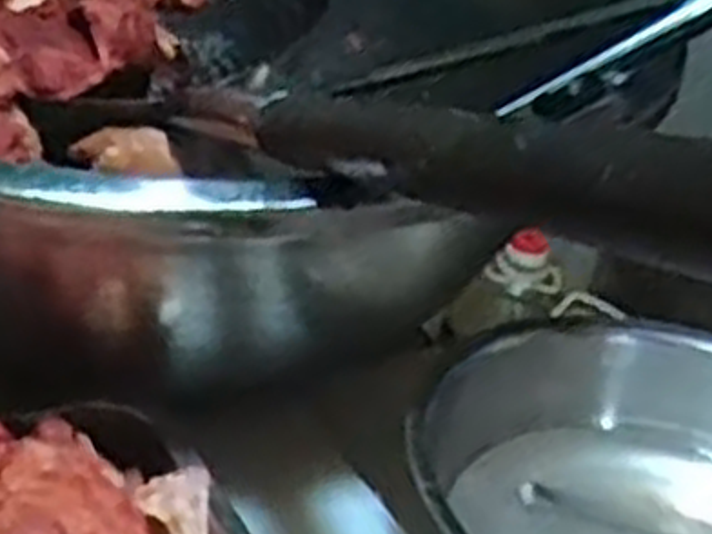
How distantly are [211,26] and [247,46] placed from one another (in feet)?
0.120

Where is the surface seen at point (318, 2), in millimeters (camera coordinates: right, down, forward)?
(-29, -205, 1027)

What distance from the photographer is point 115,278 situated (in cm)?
65.7

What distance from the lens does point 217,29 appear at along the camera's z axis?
1.089 metres

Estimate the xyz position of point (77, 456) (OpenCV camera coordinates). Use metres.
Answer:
(-0.128, 0.087, 0.598)

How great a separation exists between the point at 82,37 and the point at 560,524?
44.8 cm

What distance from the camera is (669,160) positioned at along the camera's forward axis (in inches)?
13.04

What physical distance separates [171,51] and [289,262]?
13.82 inches

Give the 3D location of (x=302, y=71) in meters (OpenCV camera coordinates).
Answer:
(-0.044, -0.158, 1.068)

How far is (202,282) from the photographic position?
694mm

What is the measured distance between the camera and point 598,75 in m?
0.736

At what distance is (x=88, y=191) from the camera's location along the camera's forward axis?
53.8cm

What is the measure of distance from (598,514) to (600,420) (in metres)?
0.053

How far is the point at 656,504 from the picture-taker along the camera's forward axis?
780 mm

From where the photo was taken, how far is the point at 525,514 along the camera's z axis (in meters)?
0.745

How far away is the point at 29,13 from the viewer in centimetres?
93.9
